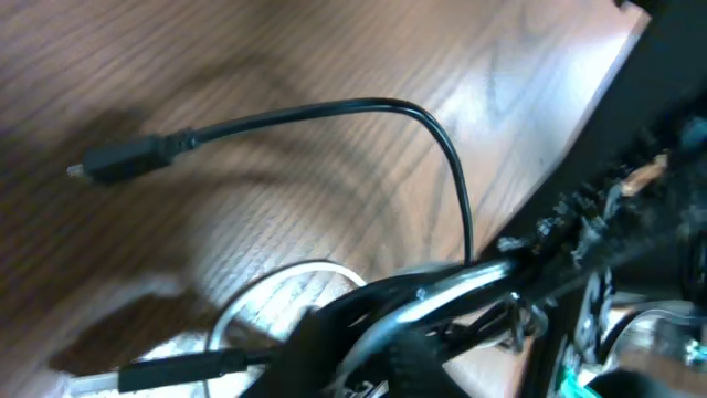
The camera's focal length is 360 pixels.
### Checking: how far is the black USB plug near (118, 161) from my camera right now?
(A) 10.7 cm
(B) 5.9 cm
(A)

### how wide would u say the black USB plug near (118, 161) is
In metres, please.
0.011 m

